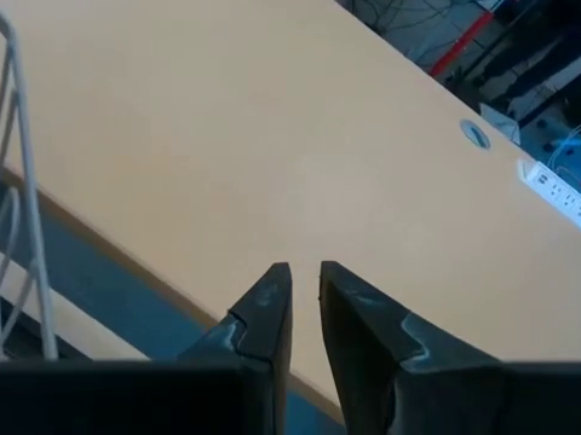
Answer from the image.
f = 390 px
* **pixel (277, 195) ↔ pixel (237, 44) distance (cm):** 27.1
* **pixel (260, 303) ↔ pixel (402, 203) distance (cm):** 47.2
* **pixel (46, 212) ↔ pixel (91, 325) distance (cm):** 9.6
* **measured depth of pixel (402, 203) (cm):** 52.3
